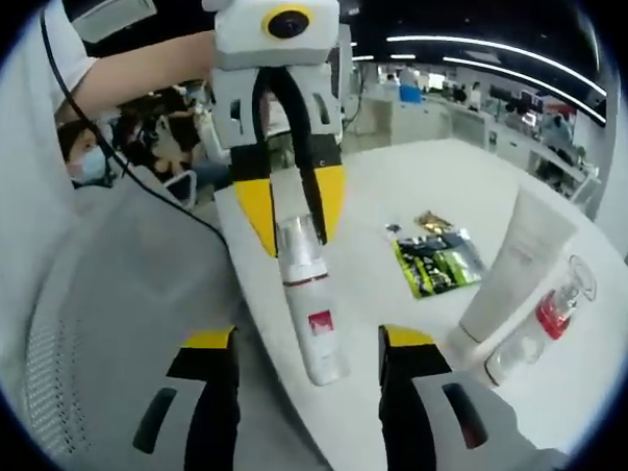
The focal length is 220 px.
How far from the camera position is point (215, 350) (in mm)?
79

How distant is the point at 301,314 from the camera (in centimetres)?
13.2

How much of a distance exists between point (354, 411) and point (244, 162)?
0.232 m

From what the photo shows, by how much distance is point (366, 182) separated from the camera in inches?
20.63

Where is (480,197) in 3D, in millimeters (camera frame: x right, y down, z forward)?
(438, -98, 453)

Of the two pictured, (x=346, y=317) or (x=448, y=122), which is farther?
(x=448, y=122)

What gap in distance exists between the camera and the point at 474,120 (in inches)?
52.65

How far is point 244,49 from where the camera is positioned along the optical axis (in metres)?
0.091

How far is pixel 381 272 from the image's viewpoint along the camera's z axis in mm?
302

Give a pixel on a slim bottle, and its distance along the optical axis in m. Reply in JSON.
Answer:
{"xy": [309, 315], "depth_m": 0.131}

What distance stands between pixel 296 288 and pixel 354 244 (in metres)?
0.235

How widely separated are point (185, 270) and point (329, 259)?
24.2 centimetres

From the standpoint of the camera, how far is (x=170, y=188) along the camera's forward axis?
114.3 cm

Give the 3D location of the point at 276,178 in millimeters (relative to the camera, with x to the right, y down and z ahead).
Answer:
(-101, -153, 577)

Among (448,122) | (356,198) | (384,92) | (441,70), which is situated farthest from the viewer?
(441,70)

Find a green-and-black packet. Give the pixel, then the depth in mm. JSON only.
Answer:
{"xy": [436, 257], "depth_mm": 307}

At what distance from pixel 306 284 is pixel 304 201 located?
1.160ft

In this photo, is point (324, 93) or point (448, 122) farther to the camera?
point (448, 122)

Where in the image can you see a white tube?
(515, 268)

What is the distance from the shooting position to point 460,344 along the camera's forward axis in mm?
190

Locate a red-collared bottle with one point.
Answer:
[556,304]
